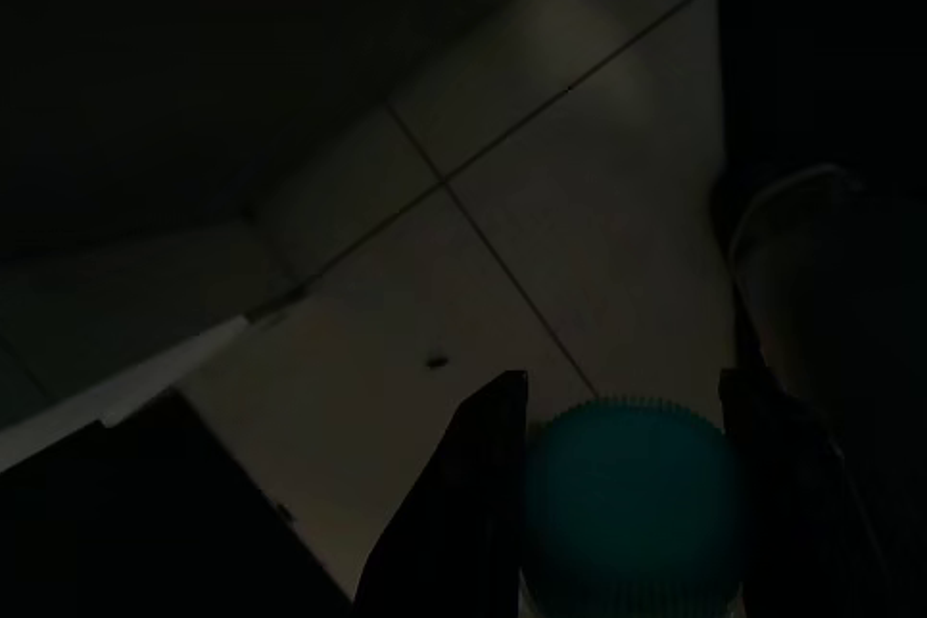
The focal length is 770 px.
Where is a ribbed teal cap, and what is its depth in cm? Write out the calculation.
Position in the image: (630, 565)
Opposite edges: (524, 528), (739, 528)
Apparent size = 739 - 524 = 215 px
Actual size ~ 2.4 cm
Distance from the camera = focal length * actual size / apparent size = 770 * 2.4 / 215 = 8.6 cm
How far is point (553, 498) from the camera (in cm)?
8.6
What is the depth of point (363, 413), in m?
0.64
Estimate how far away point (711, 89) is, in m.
0.57
